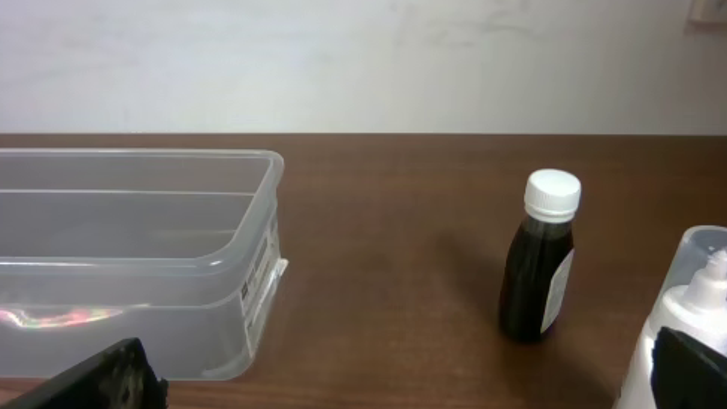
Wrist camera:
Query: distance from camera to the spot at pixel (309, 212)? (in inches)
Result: Around 18.4 in.
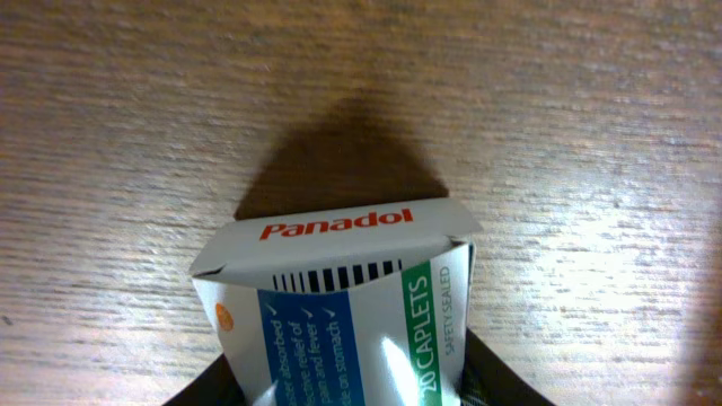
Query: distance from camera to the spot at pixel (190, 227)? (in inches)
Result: Around 3.5 in.
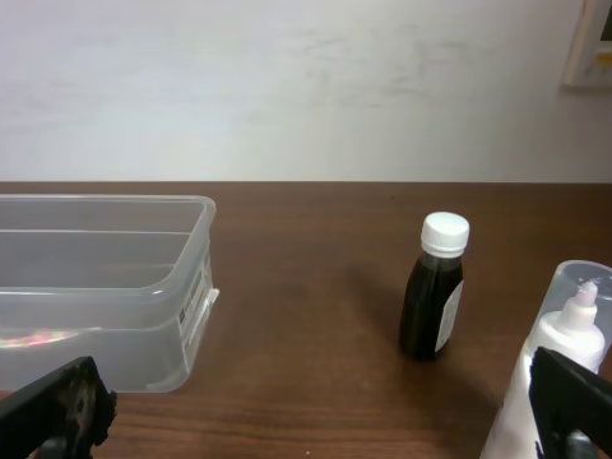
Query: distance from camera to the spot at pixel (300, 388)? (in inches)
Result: Around 11.8 in.
